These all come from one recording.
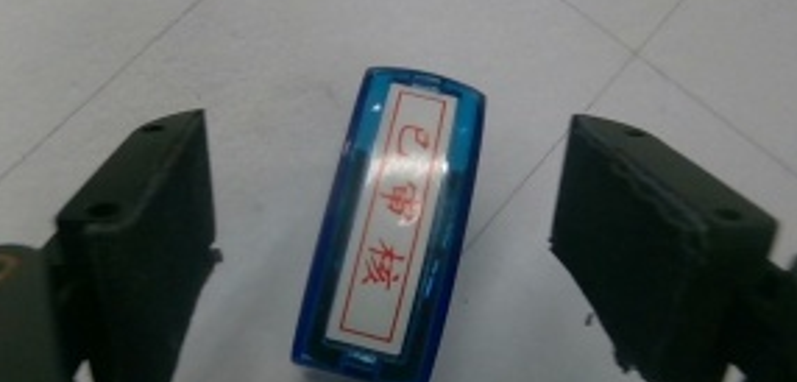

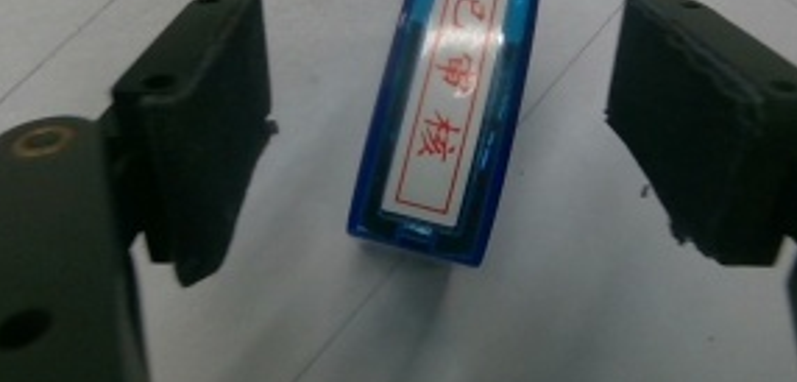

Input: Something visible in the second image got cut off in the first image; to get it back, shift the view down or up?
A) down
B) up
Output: A
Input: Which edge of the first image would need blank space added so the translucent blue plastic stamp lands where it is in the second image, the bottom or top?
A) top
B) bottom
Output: B
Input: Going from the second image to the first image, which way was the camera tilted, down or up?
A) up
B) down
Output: A
